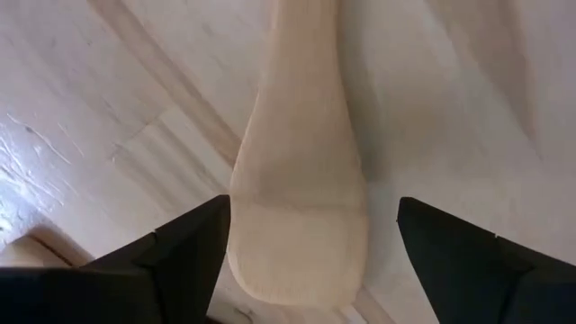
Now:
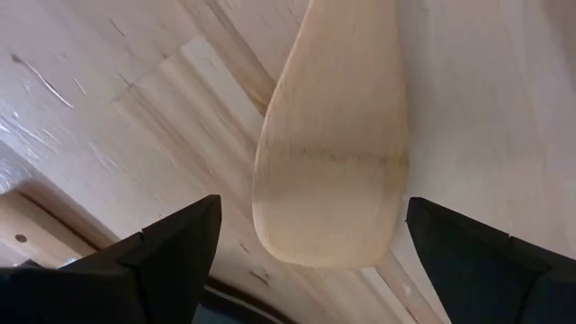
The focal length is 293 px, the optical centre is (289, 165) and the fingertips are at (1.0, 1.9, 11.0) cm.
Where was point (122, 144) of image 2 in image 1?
[115, 196]
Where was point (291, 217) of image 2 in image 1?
[265, 260]
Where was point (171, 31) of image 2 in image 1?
[150, 103]
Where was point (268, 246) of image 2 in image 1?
[244, 285]
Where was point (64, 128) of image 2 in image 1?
[67, 183]
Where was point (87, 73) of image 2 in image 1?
[84, 138]
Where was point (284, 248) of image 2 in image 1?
[260, 287]
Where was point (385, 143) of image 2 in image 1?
[344, 194]
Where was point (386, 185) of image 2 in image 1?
[349, 232]
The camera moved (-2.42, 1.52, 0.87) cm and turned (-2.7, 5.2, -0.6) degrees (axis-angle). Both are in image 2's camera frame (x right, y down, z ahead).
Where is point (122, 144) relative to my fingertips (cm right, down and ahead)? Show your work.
In image 1: (115, 196)
Lens distortion: small
With the camera's turn undone = (115, 196) rotated by (2.7, -5.2, 0.6) degrees = (77, 181)
Parallax in x = 77 - 122 = -45 px
Pixels from centre = 77 - 289 = -212 px
Depth = (focal length · move right - pixels from centre · move ahead) / parallax = (293 · (-2.42) - (-212) · 0.87) / (-45) = (-709.06 - (-184.44)) / (-45) = -524.62 / (-45) = 11.7 cm
Right of the camera = (x - centre x) · depth / focal length = (122 - 289) · 11.7 / 293 = -6.7 cm
Down from the camera = (y - centre y) · depth / focal length = (144 - 165) · 11.7 / 293 = -0.8 cm
From the fingertips = (right, down, depth) - fingertips = (-6.7, -0.8, 11.7) - (1.0, 1.9, 11.0) = (-7.7, -2.7, 0.7) cm
Between the fingers? no
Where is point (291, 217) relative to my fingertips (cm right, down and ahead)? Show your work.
In image 1: (265, 260)
Lens distortion: small
With the camera's turn undone = (265, 260) rotated by (2.7, -5.2, 0.6) degrees = (238, 246)
Parallax in x = 238 - 291 = -53 px
Pixels from centre = 238 - 289 = -51 px
Depth = (focal length · move right - pixels from centre · move ahead) / parallax = (293 · (-2.42) - (-51) · 0.87) / (-53) = (-709.06 - (-44.37)) / (-53) = -664.69 / (-53) = 12.5 cm
Right of the camera = (x - centre x) · depth / focal length = (291 - 289) · 12.5 / 293 = 0.1 cm
Down from the camera = (y - centre y) · depth / focal length = (217 - 165) · 12.5 / 293 = 2.2 cm
From the fingertips = (right, down, depth) - fingertips = (0.1, 2.2, 12.5) - (1.0, 1.9, 11.0) = (-0.9, 0.3, 1.5) cm
Between the fingers? maybe
